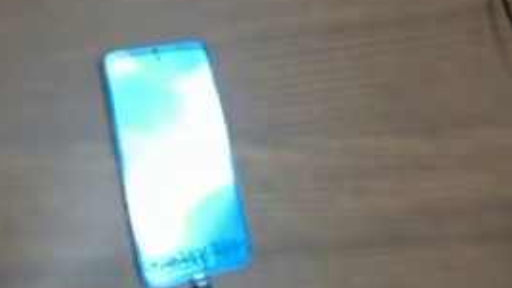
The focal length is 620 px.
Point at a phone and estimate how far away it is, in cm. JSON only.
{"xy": [170, 132], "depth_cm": 41.9}
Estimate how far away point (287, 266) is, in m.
0.431
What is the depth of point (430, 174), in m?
0.483
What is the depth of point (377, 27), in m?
0.500
